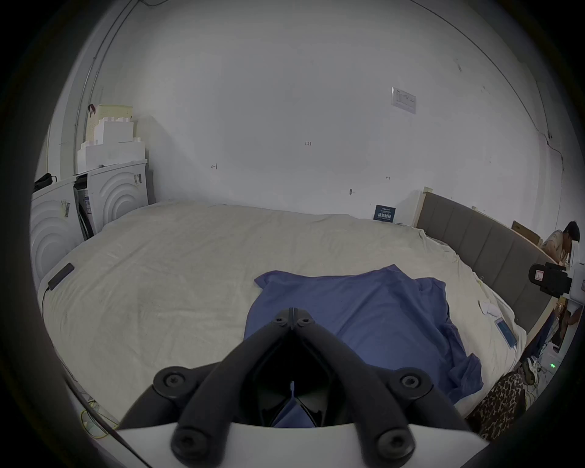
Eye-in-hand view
| the surface at (226, 251) depth (from camera) (inches) | 22.9 |
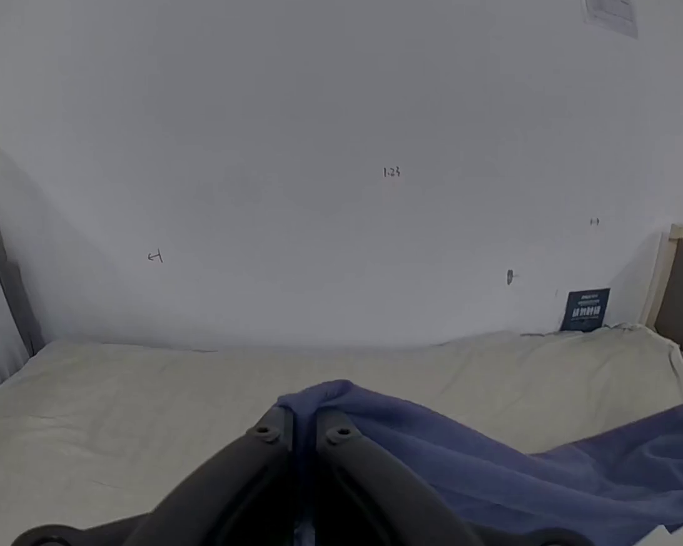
| the surface at (204, 441) depth (from camera) (inches) | 24.7 |
